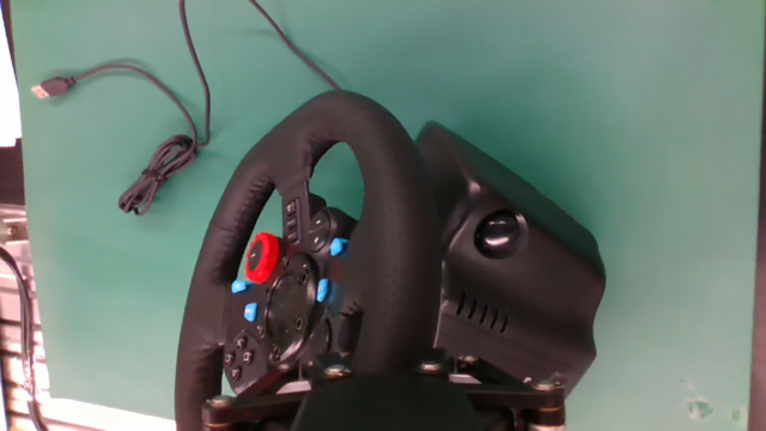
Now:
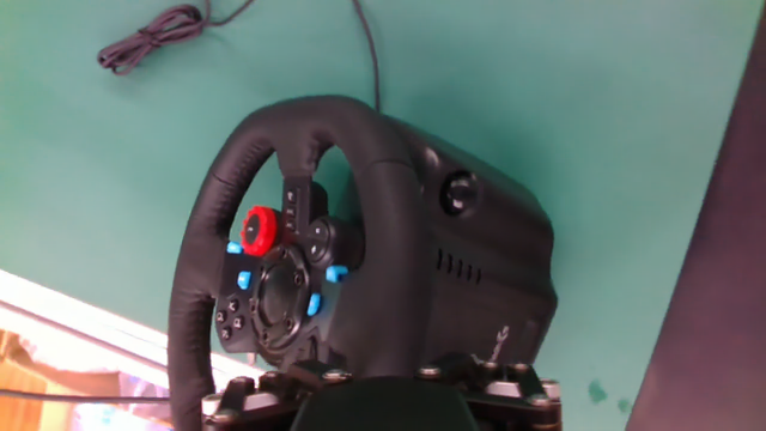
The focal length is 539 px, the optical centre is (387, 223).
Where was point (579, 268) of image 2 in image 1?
[634, 277]
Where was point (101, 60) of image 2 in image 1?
[122, 205]
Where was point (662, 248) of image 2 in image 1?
[724, 230]
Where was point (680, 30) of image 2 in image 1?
out of view
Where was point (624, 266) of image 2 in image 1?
[685, 261]
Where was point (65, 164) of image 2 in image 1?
[125, 304]
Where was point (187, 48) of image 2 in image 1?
[190, 172]
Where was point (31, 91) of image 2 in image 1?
[81, 249]
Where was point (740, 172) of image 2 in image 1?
out of view
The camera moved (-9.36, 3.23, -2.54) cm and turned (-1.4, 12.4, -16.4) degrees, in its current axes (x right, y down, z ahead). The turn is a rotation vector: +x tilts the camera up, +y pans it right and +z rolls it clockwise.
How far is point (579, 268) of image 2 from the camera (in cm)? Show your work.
In image 1: (634, 277)
Lens distortion: small
Without the rotation = (634, 277) rotated by (1.4, -12.4, 16.4) degrees = (484, 308)
Disparity in x = 484 - 579 = -95 px
Pixels from centre = 484 - 387 = 97 px
Depth = (focal length · move right - pixels from centre · move ahead) / disparity = (539 · (-9.36) - 97 · (-2.54)) / (-95) = (-5045.04 - (-246.38)) / (-95) = -4798.66 / (-95) = 50.5 cm
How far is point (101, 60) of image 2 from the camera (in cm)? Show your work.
In image 1: (122, 205)
Lens distortion: small
Without the rotation = (122, 205) rotated by (1.4, -12.4, 16.4) degrees = (-21, 85)
Disparity in x = -21 - 101 = -122 px
Pixels from centre = -21 - 387 = -408 px
Depth = (focal length · move right - pixels from centre · move ahead) / disparity = (539 · (-9.36) - (-408) · (-2.54)) / (-122) = (-5045.04 - 1036.32) / (-122) = -6081.36 / (-122) = 49.8 cm
